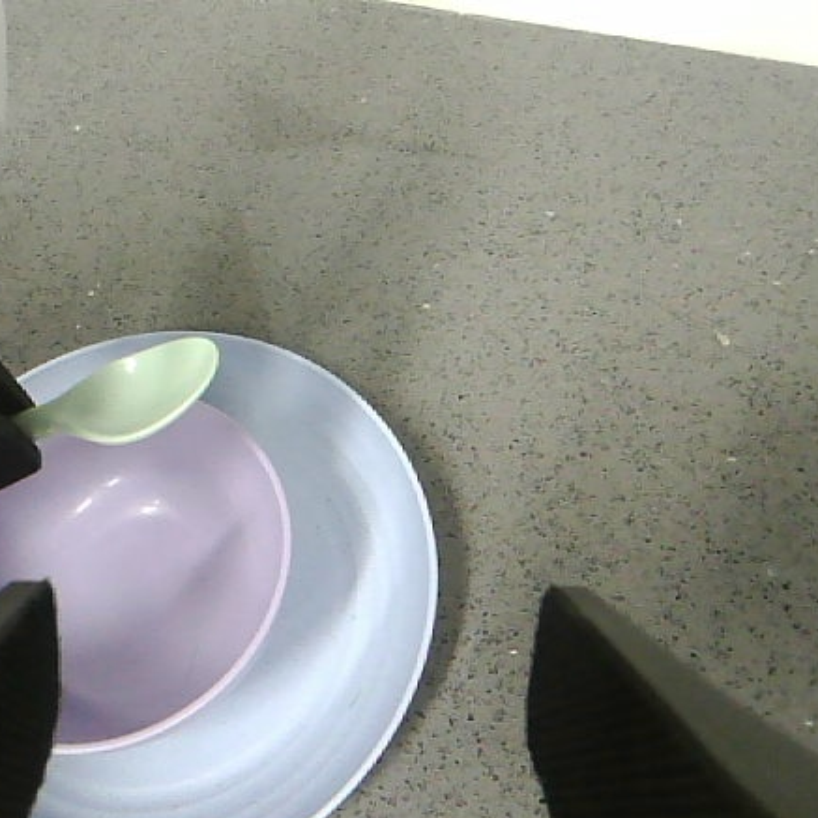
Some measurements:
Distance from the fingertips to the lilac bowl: 10.4 in.
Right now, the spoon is 6.9 in from the gripper tips.
